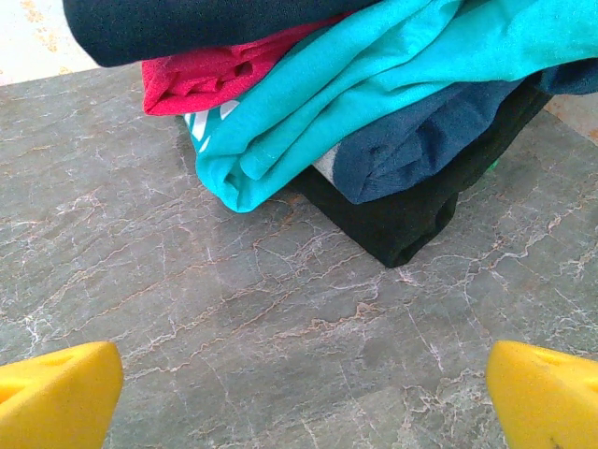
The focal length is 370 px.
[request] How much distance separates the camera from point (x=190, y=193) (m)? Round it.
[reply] About 0.24 metres from the camera.
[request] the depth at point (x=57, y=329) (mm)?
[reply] Roughly 177 millimetres from the viewpoint.
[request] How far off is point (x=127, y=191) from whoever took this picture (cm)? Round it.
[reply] Its depth is about 24 centimetres.
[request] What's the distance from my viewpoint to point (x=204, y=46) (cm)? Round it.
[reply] It's roughly 14 centimetres from the lens.
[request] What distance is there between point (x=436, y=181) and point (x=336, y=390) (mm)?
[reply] Approximately 111 millimetres.
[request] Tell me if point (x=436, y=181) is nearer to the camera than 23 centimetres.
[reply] Yes
